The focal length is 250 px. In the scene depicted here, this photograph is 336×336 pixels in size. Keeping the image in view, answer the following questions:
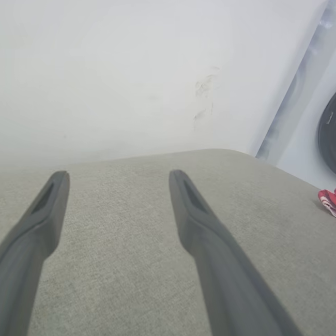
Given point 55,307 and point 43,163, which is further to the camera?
point 43,163

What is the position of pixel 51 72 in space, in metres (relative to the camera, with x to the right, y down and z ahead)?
(-0.220, -0.181, 0.447)

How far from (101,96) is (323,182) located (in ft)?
3.217

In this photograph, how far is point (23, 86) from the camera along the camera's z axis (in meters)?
0.426

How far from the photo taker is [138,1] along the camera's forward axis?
19.69 inches

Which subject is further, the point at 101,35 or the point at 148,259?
the point at 101,35

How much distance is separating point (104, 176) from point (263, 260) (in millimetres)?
219

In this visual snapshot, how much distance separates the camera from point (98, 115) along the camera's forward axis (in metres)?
0.564

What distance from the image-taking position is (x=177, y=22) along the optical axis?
591mm

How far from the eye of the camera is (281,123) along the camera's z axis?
1.143 m

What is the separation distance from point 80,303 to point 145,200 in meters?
0.161

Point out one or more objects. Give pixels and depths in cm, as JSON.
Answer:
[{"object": "white wall", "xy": [32, 60], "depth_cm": 41.6}]

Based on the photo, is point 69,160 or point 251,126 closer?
point 69,160

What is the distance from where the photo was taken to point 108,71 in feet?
1.736

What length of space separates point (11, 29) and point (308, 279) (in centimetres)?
53.0

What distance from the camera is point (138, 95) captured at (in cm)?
61.4

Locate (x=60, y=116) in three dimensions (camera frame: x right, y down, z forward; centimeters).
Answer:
(-22.4, -10.9, 50.4)

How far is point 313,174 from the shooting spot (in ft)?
3.705
